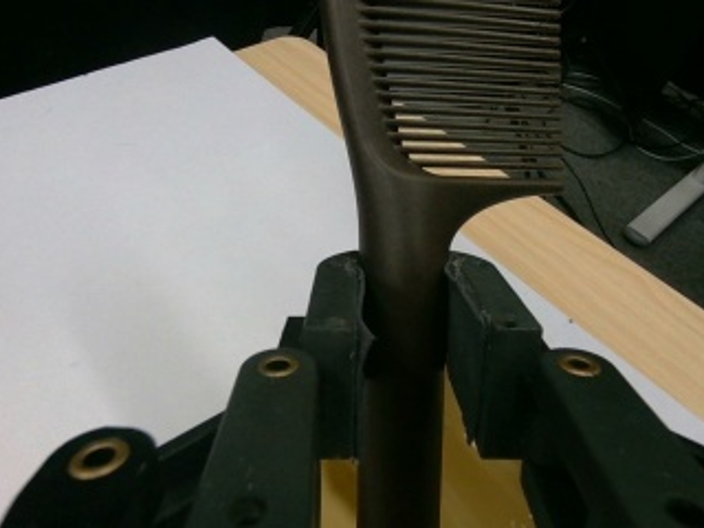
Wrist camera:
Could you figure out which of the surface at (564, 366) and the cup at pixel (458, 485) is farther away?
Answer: The cup at pixel (458, 485)
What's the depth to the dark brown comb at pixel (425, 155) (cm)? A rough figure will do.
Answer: 8 cm
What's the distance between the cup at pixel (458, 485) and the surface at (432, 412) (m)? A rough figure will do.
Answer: 0.15 m
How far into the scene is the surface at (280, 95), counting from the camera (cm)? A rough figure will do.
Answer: 40 cm
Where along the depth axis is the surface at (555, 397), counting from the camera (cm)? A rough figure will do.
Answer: 6 cm
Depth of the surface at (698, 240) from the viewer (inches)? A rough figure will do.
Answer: 48 in
